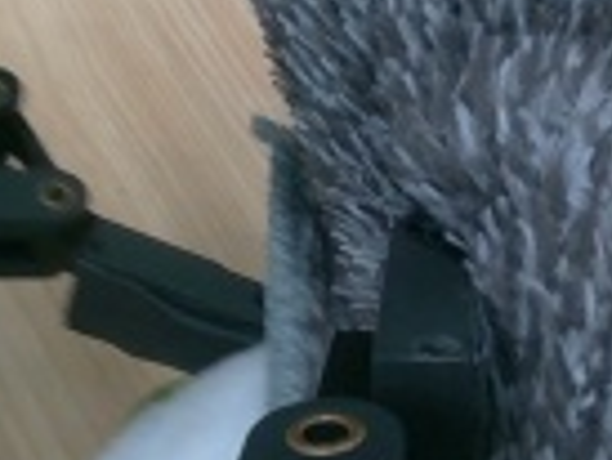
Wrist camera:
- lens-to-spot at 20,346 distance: 267 mm.
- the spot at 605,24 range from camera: 88 mm.
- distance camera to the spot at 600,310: 79 mm.
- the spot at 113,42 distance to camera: 300 mm.
